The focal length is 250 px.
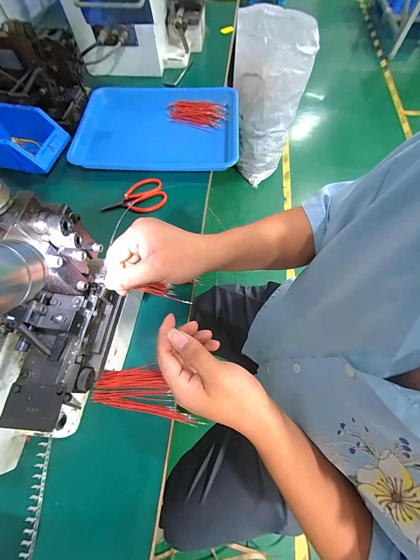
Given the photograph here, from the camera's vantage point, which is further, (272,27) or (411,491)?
(272,27)

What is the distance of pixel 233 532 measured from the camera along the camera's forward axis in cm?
42.7

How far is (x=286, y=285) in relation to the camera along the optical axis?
52.8 cm

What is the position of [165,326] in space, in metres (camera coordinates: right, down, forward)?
(-0.047, 0.050, 0.267)

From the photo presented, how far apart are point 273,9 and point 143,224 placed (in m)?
1.29

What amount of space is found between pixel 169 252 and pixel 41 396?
0.17 m

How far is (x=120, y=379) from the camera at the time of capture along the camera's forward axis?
0.33 m

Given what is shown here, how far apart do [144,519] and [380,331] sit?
33.0 centimetres

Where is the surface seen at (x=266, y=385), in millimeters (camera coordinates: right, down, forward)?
(89, 167, 394)

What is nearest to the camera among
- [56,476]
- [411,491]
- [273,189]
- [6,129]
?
[411,491]

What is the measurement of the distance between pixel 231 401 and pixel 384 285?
0.17 metres

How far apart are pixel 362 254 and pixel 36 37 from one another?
2.072ft

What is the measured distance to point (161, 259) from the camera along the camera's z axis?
0.25 meters

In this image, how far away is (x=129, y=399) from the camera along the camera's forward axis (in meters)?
0.32

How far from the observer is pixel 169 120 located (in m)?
0.54

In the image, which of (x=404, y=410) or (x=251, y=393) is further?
(x=251, y=393)

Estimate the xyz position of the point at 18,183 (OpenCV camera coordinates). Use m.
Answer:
(-0.364, -0.184, 0.470)

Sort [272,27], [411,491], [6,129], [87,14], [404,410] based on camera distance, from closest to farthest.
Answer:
[404,410]
[411,491]
[87,14]
[6,129]
[272,27]

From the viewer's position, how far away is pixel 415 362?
0.18m

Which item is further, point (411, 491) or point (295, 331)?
point (295, 331)

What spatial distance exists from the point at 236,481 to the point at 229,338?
265 mm

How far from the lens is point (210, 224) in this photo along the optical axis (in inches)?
52.21

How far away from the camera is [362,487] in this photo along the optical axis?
0.696 feet
